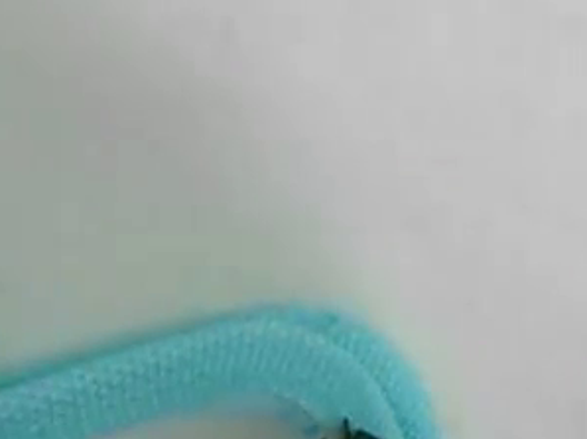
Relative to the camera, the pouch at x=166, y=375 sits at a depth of 16 cm.
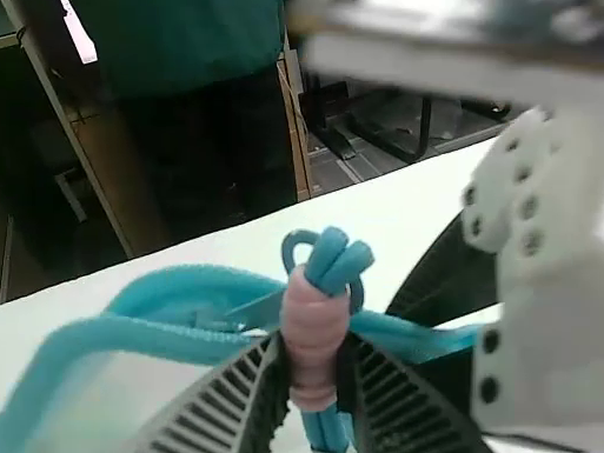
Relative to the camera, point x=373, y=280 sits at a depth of 48 cm.
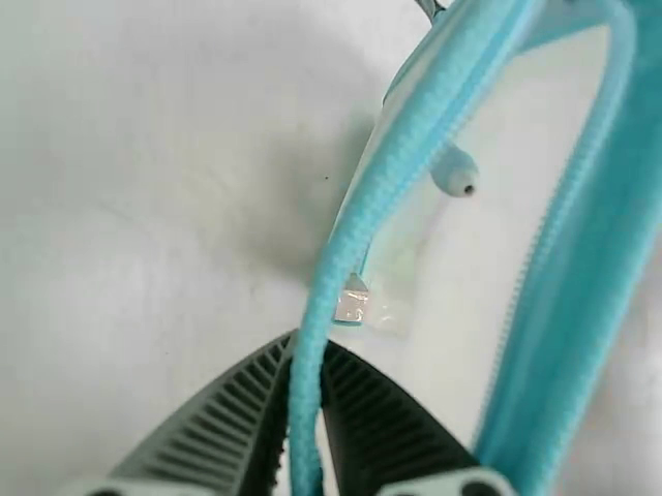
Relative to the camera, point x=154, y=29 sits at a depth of 27 cm.
